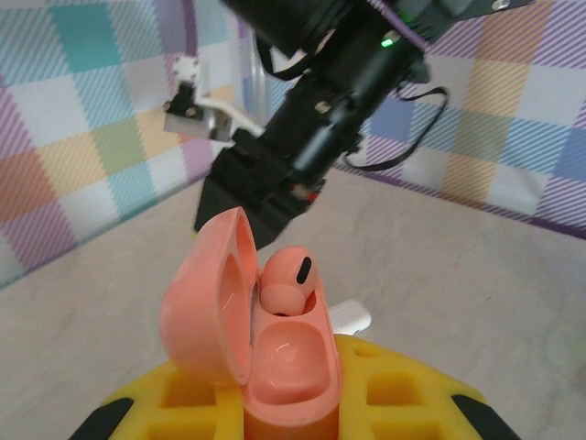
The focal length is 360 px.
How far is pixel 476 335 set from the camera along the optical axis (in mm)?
445

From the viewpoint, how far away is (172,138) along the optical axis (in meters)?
0.734

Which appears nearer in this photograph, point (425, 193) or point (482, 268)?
point (482, 268)

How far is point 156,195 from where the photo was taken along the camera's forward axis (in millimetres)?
741

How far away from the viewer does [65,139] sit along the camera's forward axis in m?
0.561

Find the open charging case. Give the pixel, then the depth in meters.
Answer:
(252, 321), 0.086 meters

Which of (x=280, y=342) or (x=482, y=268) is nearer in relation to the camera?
(x=280, y=342)

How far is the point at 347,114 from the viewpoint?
234 millimetres

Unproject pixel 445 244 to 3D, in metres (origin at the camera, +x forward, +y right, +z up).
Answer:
(0.596, 0.262, -0.038)

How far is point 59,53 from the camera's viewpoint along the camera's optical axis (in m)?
0.520

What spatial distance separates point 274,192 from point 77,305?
40.9 cm

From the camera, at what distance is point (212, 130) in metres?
0.260

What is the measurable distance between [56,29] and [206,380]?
62.4cm

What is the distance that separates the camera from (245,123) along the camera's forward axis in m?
0.246

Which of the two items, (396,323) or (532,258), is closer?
(396,323)

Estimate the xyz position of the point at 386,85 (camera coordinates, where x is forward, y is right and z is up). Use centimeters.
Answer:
(23.4, 6.5, 8.8)

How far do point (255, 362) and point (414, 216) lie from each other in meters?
0.639

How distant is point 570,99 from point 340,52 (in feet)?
1.813
